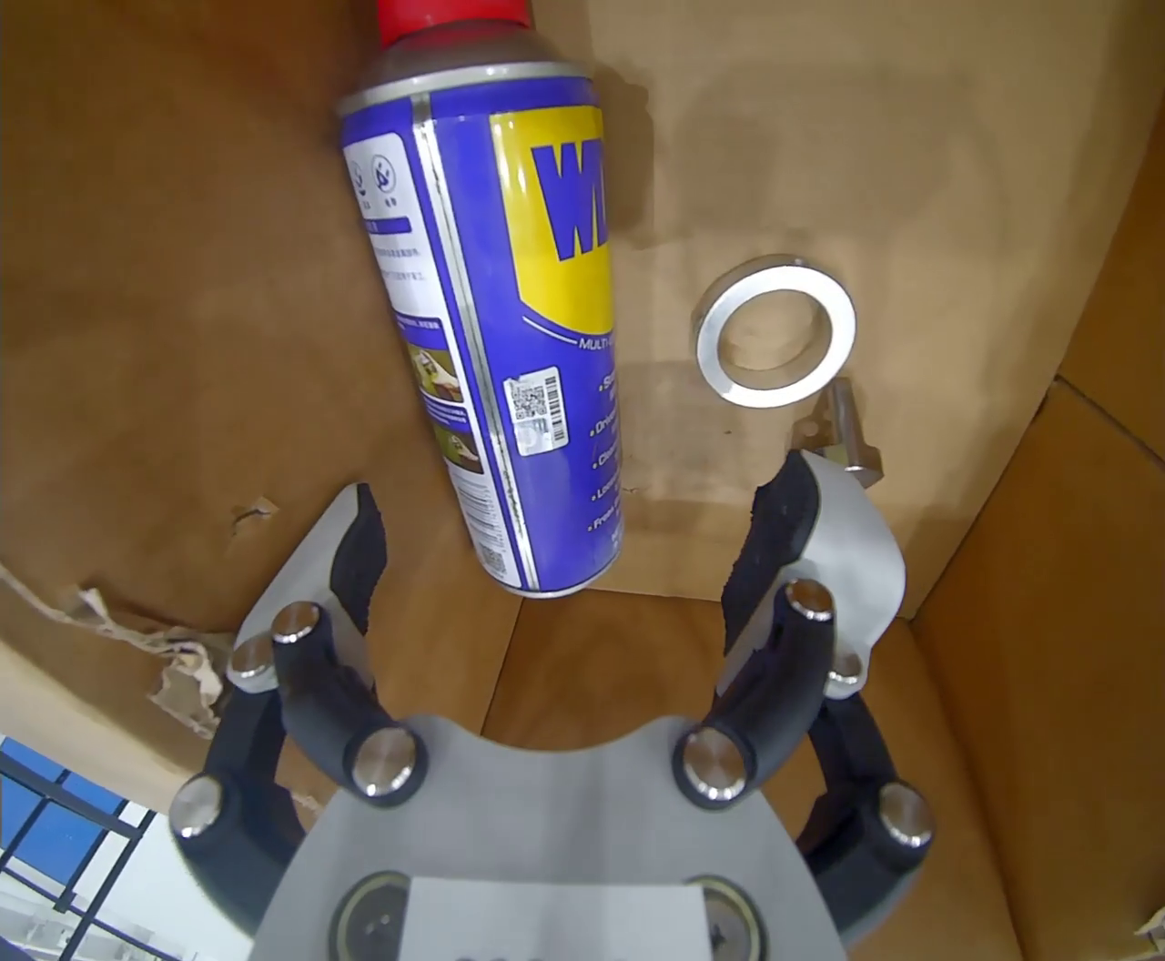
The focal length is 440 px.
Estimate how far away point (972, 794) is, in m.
0.16
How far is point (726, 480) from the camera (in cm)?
19.5
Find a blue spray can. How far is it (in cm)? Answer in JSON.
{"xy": [483, 318], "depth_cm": 10.5}
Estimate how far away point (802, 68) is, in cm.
10.8
